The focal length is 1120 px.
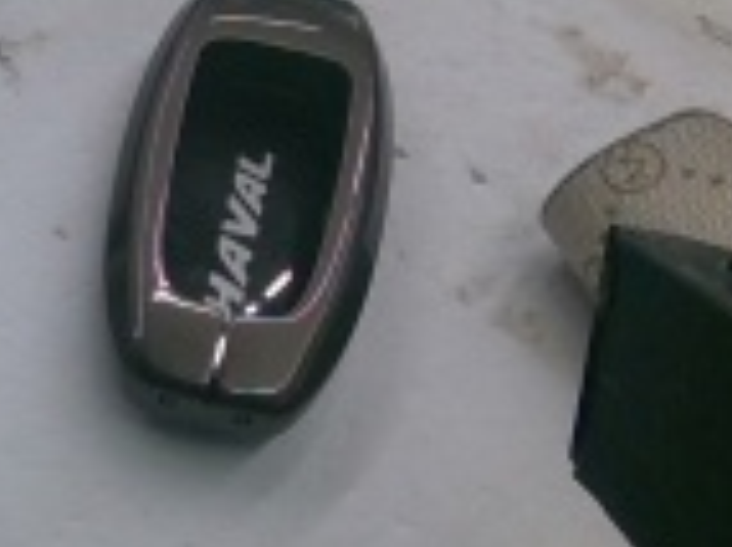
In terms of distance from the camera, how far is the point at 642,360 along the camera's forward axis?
104 millimetres

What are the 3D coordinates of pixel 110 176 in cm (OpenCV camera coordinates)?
(-4.3, -1.6, 18.2)

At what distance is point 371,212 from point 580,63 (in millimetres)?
79

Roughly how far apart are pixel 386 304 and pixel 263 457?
0.036 m

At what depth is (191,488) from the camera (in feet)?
0.498

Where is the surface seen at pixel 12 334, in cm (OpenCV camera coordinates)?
(-5.2, 0.9, 15.8)

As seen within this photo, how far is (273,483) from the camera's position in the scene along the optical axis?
0.512 feet

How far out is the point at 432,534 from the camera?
15.9 centimetres

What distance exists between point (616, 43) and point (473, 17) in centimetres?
2.9

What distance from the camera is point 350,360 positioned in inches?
6.79

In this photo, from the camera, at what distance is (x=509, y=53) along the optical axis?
9.01 inches

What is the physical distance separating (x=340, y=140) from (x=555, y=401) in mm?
51

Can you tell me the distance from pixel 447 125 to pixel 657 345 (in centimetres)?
11.5

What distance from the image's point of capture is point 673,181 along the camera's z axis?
0.574 feet

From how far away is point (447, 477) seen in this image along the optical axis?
16.5cm

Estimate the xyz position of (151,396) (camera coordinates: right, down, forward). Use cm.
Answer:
(-2.9, 1.7, 14.9)

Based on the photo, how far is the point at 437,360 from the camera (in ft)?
0.582

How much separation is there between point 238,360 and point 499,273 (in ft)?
0.189

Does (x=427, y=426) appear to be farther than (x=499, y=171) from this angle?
No
